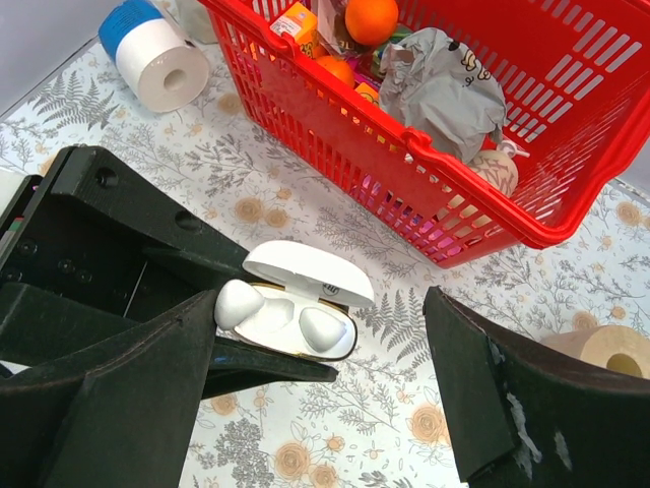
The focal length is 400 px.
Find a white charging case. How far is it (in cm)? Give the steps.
Location: (312, 277)
Edge pixels: (289, 352), (317, 249)
Apparent span = sqrt((317 - 289)^2 + (352 - 249)^2) = 107 px
Actual span: about 4.2 cm
Distance = focal length * actual span / apparent span = 400 * 4.2 / 107 = 15.7 cm
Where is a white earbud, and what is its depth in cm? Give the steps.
Location: (323, 329)
Edge pixels: (302, 311), (335, 344)
Apparent span = sqrt((335 - 302)^2 + (344 - 311)^2) = 47 px
Actual span: about 1.8 cm
Distance = focal length * actual span / apparent span = 400 * 1.8 / 47 = 15.3 cm
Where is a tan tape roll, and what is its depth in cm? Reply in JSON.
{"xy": [614, 348], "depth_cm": 43.3}
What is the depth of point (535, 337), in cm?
53.9
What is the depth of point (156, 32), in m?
0.52
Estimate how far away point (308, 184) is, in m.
0.58
